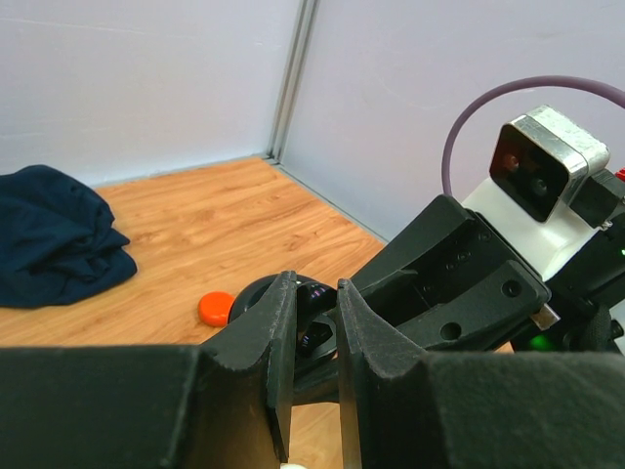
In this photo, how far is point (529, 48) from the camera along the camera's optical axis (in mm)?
576

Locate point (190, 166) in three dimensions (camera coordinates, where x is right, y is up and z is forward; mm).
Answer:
(-267, 149, 795)

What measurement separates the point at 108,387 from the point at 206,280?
519mm

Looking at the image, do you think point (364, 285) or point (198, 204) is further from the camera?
point (198, 204)

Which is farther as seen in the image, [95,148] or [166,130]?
[166,130]

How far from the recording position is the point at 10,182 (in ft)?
1.41

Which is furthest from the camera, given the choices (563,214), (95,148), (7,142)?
(95,148)

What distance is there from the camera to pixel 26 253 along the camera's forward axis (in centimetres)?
41.2

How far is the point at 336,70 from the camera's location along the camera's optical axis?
2.618 feet

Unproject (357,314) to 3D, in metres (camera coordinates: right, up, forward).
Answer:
(0.011, -0.020, 0.103)

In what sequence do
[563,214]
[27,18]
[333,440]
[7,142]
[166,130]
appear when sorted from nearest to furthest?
[563,214], [333,440], [27,18], [7,142], [166,130]

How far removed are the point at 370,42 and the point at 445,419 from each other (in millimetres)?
809

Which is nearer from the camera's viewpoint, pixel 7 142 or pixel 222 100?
pixel 7 142

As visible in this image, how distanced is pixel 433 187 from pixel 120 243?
55.1 centimetres

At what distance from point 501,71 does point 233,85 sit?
0.49 meters

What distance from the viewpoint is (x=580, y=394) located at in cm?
3.1

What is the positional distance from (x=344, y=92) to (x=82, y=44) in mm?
474

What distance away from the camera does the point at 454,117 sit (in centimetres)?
67.7

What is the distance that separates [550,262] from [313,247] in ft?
1.62

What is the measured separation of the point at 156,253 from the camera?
546 millimetres

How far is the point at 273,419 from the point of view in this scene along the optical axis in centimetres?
6.9

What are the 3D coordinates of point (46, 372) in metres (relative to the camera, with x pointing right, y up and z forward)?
(-0.024, -0.012, 0.033)

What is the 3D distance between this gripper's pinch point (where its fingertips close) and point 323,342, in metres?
0.03

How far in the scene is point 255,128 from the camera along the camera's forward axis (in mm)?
881

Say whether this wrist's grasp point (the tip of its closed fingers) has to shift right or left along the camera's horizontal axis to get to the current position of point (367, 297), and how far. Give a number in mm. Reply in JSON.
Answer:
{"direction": "right", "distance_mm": 25}

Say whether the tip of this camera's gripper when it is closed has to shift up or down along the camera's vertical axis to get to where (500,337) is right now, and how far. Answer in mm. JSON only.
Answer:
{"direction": "down", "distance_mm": 31}

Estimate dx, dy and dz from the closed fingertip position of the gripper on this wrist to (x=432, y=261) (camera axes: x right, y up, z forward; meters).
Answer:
(0.061, 0.006, 0.052)
